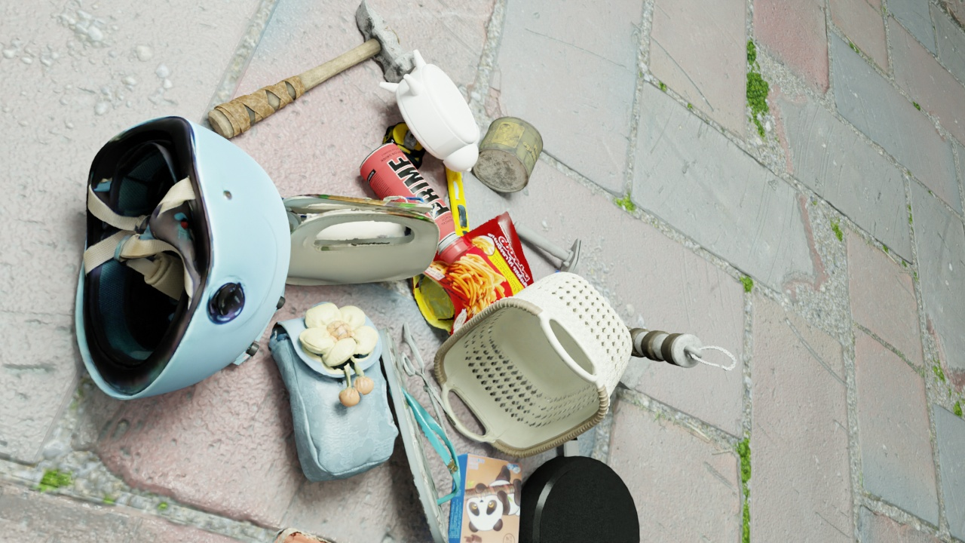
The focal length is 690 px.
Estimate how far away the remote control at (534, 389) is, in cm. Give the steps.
Edge pixels: (505, 380), (567, 395)
Actual span across the line of sight ~ 9.3 cm
Span in the image = sqrt((567 - 505)**2 + (395 - 380)**2) = 64 px
Depth = focal length * actual span / span in the image = 690 * 9.3 / 64 = 100.3 cm
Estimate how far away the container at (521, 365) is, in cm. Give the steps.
Edge pixels: (452, 425), (617, 315)
Actual span across the line of sight ~ 24.5 cm
Span in the image = sqrt((617 - 452)**2 + (425 - 315)**2) = 198 px
Depth = focal length * actual span / span in the image = 690 * 24.5 / 198 = 85.4 cm
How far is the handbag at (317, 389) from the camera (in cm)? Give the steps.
Edge pixels: (302, 318), (334, 480)
Actual span across the line of sight ~ 18.4 cm
Span in the image = sqrt((334 - 302)**2 + (480 - 318)**2) = 165 px
Depth = focal length * actual span / span in the image = 690 * 18.4 / 165 = 76.9 cm
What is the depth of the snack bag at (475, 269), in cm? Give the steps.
Edge pixels: (418, 308), (521, 243)
Actual span across the line of sight ~ 17.1 cm
Span in the image = sqrt((521 - 418)**2 + (308 - 243)**2) = 122 px
Depth = focal length * actual span / span in the image = 690 * 17.1 / 122 = 96.7 cm
